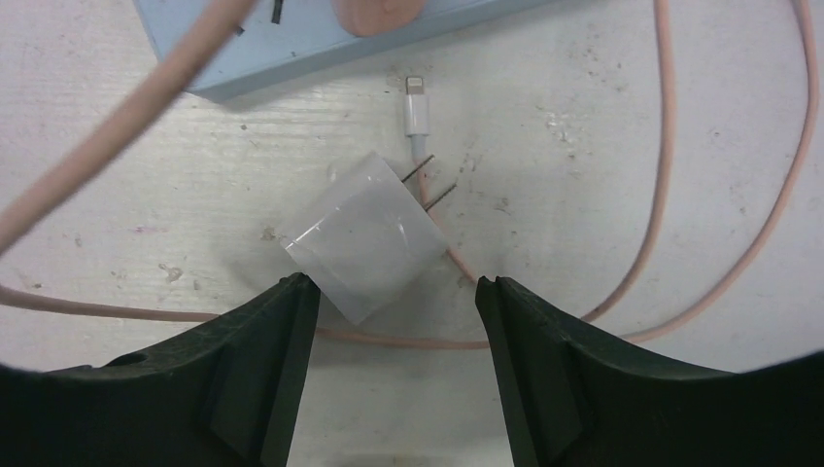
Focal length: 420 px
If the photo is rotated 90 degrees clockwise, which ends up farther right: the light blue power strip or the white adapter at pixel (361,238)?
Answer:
the light blue power strip
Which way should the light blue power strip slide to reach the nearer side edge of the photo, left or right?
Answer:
left
